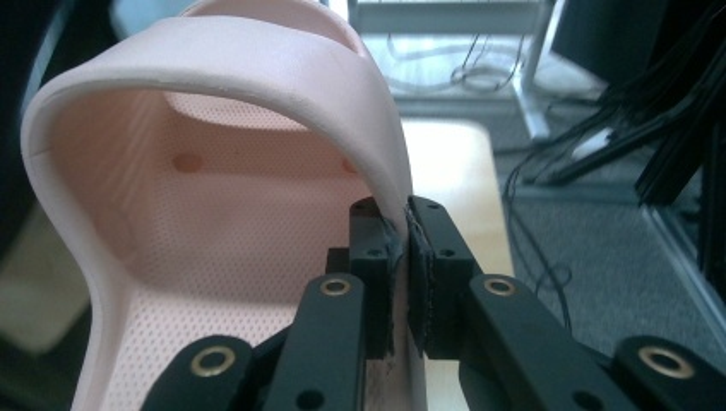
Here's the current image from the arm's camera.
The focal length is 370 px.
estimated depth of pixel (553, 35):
161 centimeters
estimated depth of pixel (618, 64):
132 centimeters
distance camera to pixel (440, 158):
33 centimeters
